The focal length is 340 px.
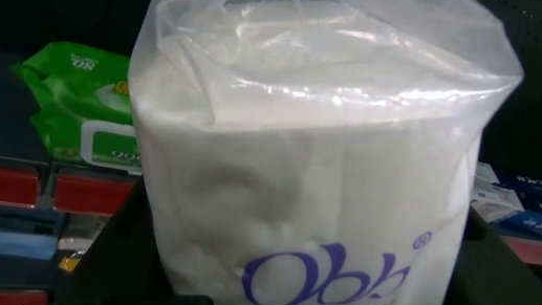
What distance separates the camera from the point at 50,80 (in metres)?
0.25

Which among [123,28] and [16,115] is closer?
[16,115]

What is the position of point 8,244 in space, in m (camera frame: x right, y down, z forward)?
(-0.468, 0.165, 0.595)

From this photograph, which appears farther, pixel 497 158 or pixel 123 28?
pixel 497 158

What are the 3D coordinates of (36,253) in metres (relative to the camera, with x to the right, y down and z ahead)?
(-0.431, 0.185, 0.613)

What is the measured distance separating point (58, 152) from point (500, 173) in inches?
24.85

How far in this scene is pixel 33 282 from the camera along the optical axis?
1.985 ft

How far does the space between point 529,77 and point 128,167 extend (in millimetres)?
740

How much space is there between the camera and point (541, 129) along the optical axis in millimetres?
772

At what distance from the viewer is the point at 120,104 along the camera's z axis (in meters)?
0.27

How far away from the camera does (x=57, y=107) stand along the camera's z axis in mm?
256

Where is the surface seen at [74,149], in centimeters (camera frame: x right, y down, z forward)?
(-17.4, -0.3, 29.8)

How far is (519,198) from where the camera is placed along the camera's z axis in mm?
563

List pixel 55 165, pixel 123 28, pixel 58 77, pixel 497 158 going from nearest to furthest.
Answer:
pixel 58 77, pixel 55 165, pixel 123 28, pixel 497 158

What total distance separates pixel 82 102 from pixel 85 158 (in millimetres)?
70

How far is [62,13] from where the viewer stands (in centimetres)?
45.3

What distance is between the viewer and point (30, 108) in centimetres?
34.5

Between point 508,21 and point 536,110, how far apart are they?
0.26 m

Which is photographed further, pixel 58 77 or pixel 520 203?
pixel 520 203

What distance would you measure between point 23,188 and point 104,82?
0.14 m

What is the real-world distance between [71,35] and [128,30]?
7.7 centimetres

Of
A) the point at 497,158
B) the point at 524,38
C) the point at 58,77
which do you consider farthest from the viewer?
the point at 497,158

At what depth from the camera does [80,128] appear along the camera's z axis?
10.78 inches
